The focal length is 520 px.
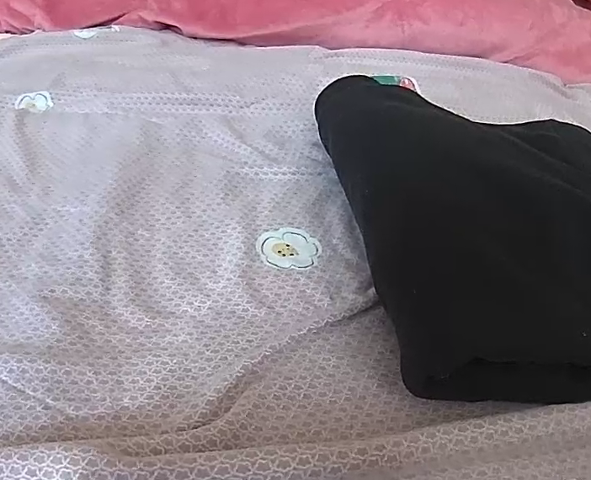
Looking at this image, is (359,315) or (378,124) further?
(378,124)

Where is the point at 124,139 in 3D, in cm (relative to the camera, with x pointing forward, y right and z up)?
(35.3, -12.1, 7.5)

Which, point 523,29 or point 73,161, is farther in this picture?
point 523,29

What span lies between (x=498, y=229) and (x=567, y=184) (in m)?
0.063

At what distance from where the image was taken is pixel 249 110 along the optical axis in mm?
398

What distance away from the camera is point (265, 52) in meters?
0.510

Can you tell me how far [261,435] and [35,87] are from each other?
40.4cm

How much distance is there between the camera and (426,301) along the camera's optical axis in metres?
0.184

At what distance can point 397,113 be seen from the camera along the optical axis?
292 millimetres

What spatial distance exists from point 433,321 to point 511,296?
0.110ft

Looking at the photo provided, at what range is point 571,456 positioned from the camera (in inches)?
6.45

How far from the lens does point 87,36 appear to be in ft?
1.731

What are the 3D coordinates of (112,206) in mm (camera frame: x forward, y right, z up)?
(291, -106, 22)

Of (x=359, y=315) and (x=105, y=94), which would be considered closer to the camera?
(x=359, y=315)

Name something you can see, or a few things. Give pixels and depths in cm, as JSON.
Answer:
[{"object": "bed", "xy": [181, 334], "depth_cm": 21.6}]

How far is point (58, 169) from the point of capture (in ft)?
1.049

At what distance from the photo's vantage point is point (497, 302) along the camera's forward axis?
0.180 m

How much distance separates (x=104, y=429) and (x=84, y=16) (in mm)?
605
